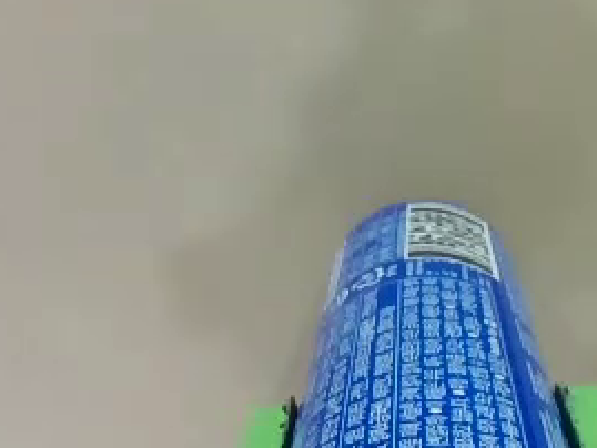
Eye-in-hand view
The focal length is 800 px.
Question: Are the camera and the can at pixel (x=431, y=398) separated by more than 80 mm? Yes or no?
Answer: yes

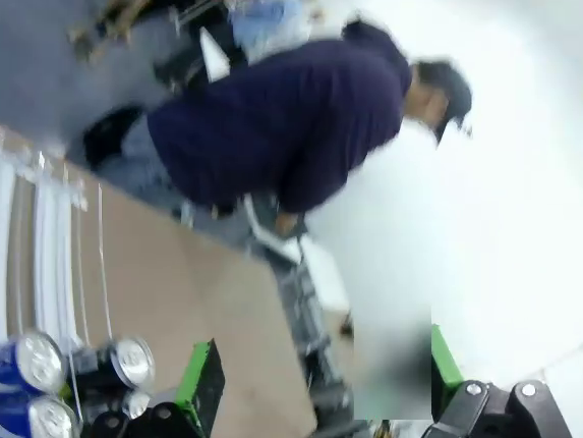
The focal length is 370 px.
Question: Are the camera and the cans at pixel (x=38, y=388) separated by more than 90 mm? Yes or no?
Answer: yes

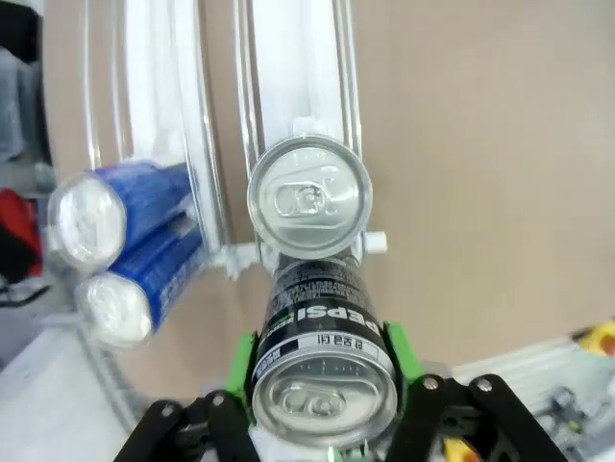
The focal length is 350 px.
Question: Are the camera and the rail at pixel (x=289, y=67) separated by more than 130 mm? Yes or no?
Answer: yes

